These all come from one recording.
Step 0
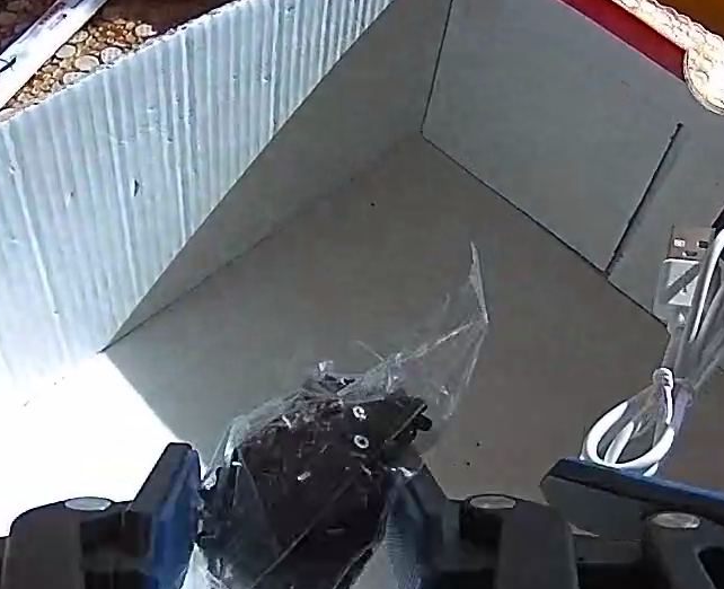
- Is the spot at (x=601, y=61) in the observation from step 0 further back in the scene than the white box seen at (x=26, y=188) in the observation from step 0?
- yes
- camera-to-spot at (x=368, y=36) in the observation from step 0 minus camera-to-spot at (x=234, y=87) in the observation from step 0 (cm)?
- Roughly 3.7 cm farther from the camera.
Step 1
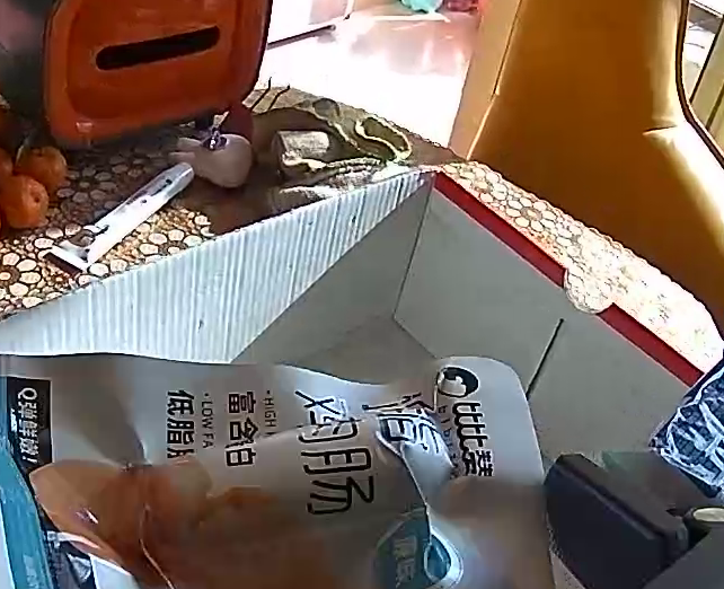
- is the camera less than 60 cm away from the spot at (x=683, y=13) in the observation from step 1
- no
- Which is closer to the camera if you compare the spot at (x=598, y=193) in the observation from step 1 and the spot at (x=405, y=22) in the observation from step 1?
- the spot at (x=598, y=193) in the observation from step 1
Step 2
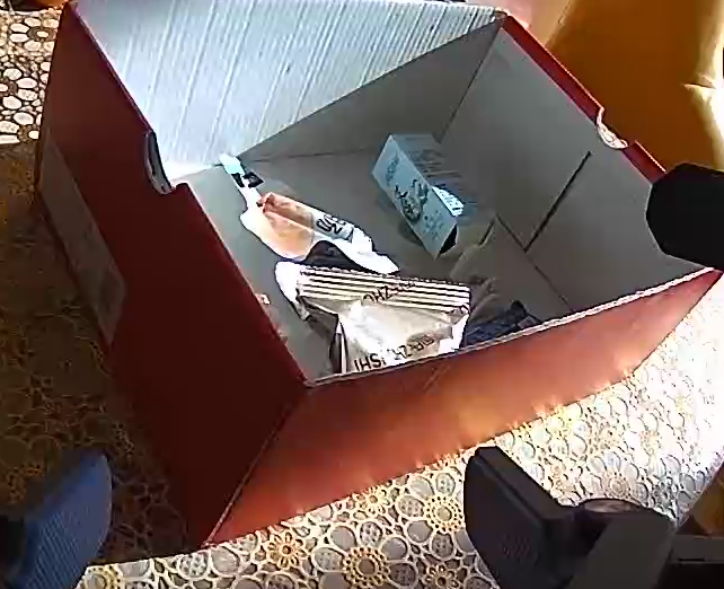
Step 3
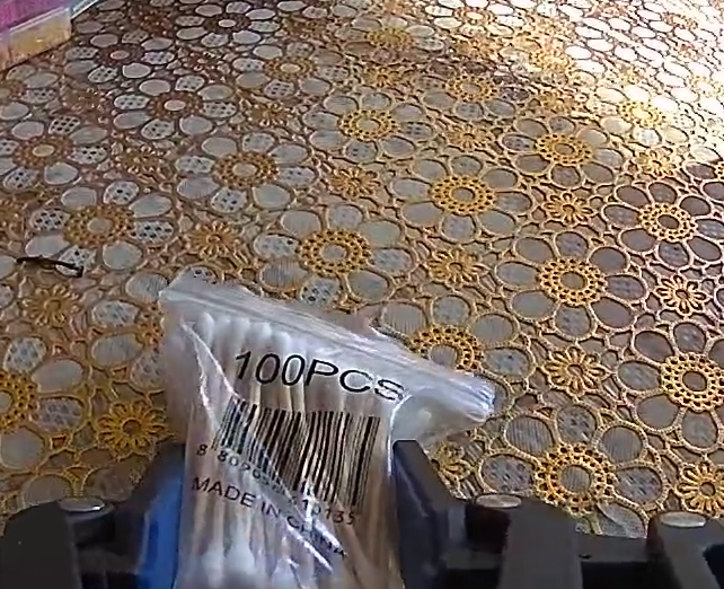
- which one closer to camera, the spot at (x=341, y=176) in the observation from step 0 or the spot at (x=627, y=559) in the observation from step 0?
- The closer one is the spot at (x=627, y=559) in the observation from step 0.
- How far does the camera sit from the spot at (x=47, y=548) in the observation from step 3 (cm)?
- 8.6 cm from the camera.
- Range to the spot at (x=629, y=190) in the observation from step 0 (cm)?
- Looks like 29.3 cm.
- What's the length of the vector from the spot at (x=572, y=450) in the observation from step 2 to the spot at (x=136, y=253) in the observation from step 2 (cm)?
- About 24.4 cm, straight-line.
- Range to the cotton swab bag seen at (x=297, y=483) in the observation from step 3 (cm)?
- About 14.0 cm.
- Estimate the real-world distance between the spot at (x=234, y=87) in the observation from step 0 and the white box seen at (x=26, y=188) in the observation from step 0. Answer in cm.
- roughly 7.1 cm
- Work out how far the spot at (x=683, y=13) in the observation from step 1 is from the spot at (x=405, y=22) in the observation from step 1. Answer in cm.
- Looks like 176.7 cm.
